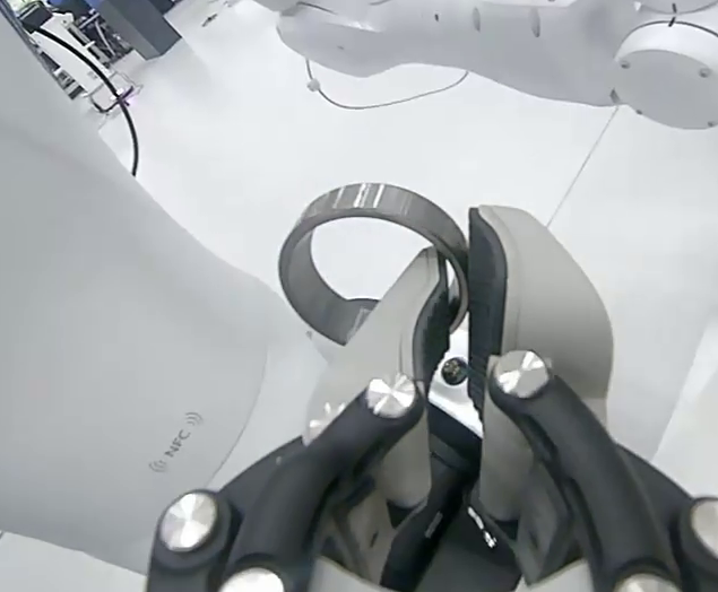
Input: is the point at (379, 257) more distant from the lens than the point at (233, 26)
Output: No
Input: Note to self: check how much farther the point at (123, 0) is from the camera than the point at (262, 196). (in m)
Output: 1.73 m
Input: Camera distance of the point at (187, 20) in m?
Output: 4.72 m
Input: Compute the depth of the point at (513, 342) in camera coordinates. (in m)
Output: 0.10 m
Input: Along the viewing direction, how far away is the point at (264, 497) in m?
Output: 0.08 m
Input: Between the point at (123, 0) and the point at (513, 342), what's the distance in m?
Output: 5.00 m
